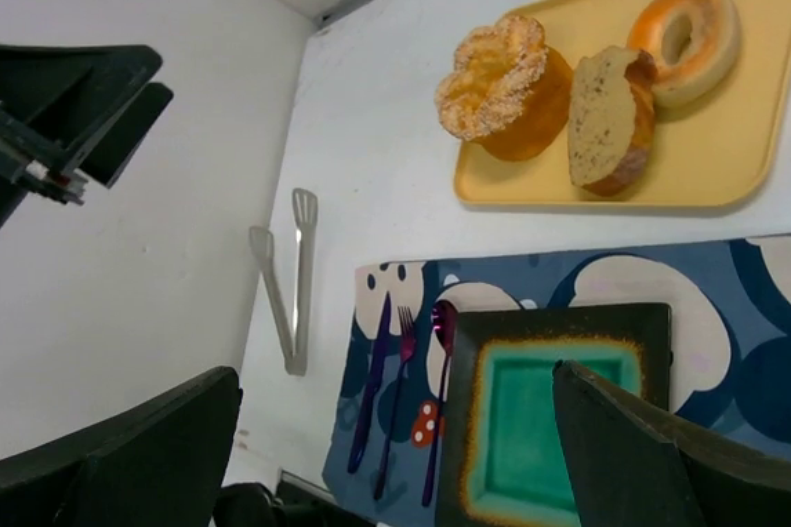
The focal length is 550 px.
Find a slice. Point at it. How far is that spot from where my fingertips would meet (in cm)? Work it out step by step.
Where the fingertips would meet: at (394, 375), depth ≈ 14.9 cm
Slice: at (612, 100), depth ≈ 42.9 cm
Forward = object depth - fingertip depth = 42.9 - 14.9 = 28.0 cm
Right of the fingertips ≈ 16.2 cm
Down from the fingertips ≈ -18.1 cm
Total distance = sqrt(forward^2 + right^2 + down^2) = sqrt(28.0^2 + 16.2^2 + (-18.1)^2) = 37.1 cm
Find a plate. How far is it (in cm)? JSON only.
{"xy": [504, 500], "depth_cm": 47.0}
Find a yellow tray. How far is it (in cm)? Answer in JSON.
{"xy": [713, 149], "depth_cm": 41.5}
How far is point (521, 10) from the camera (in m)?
0.58
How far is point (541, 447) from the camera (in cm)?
46.0
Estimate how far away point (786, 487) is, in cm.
6.4
